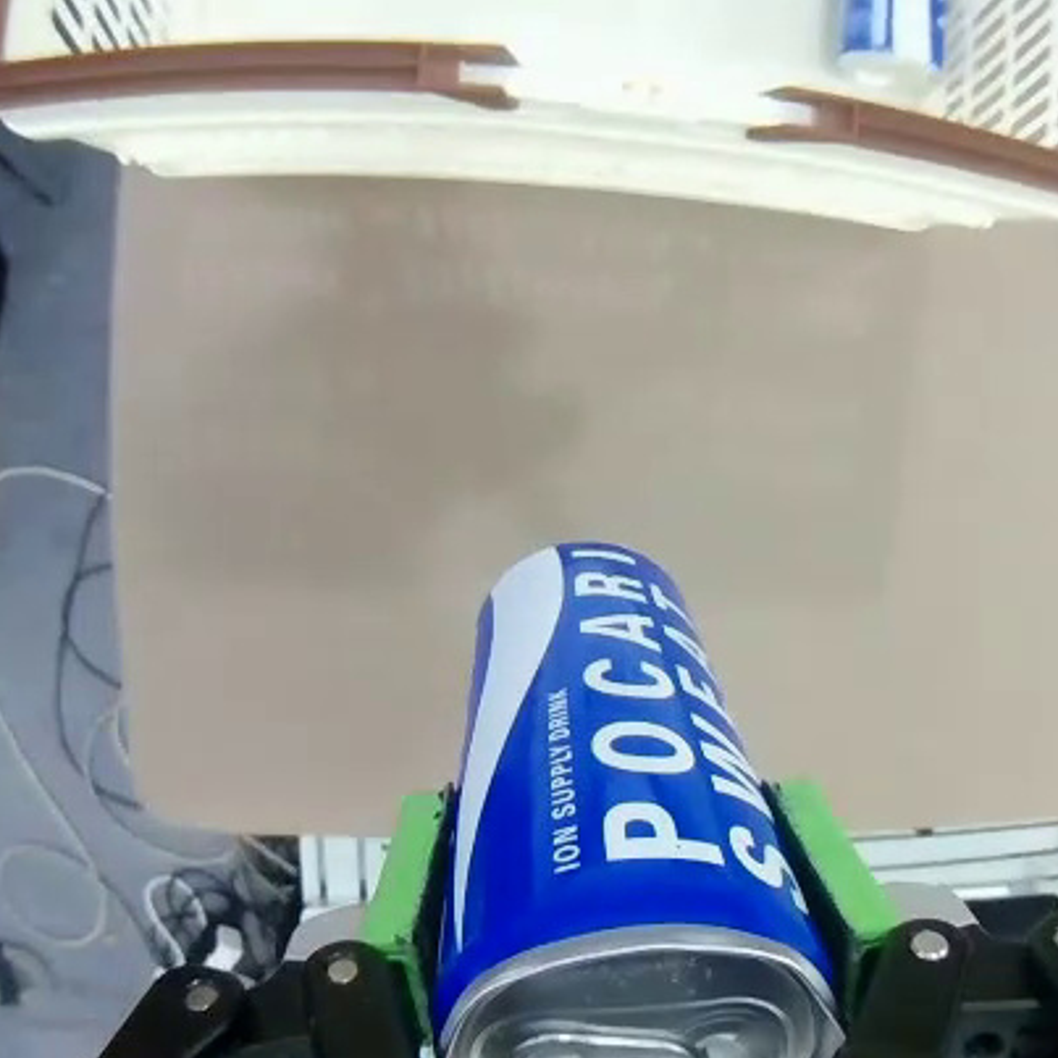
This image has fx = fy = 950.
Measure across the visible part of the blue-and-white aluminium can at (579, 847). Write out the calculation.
Real size ~ 4.4 cm
Opposite edges: (456, 853), (776, 839)
Size in pixels = sqrt((776 - 456)**2 + (853 - 839)**2) = 320 px
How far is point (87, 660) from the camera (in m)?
1.366
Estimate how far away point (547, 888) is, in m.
0.112
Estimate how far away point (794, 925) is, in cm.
10.7
